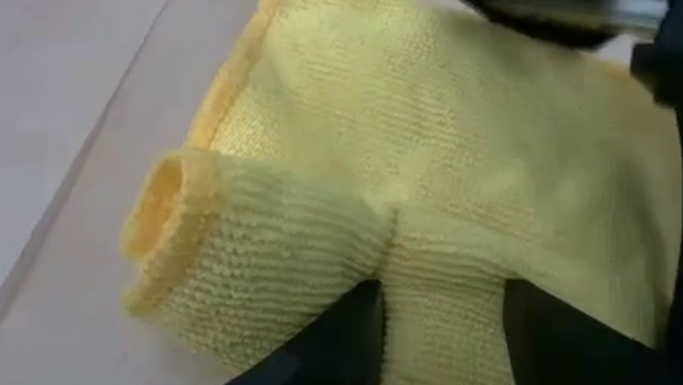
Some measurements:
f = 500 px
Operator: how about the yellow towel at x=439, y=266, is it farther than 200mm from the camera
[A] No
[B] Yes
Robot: A
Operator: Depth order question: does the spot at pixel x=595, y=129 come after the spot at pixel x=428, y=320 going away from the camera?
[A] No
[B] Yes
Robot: B
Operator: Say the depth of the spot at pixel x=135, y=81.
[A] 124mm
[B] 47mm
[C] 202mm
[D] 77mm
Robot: A
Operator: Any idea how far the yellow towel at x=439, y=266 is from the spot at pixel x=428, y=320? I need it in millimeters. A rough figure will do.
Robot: 12mm.
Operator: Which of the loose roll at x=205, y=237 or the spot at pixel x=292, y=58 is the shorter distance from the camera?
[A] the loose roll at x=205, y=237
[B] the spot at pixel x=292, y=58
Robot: A
